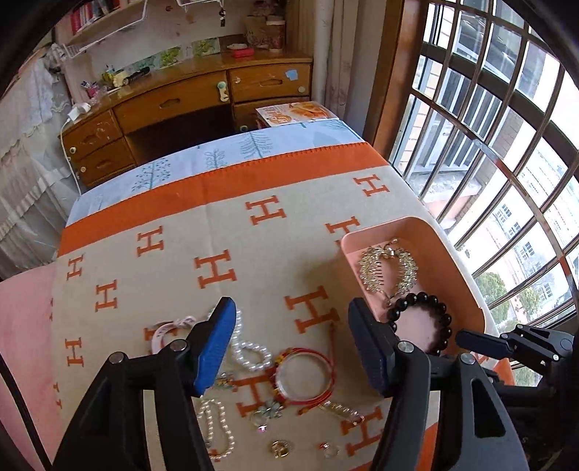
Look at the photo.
depth diff the spot at [364, 77] - the spot at [186, 174] (millimetres) ... 322
camera-to-spot at [410, 218] distance (millimetres) ... 248
nearer item, the H-patterned cloth at [254, 253] vs the spot at [246, 109] ... H-patterned cloth at [254, 253]
camera range to the spot at [149, 246] (millimetres) ... 274
which farther the spot at [375, 249] vs the spot at [243, 64] ... spot at [243, 64]
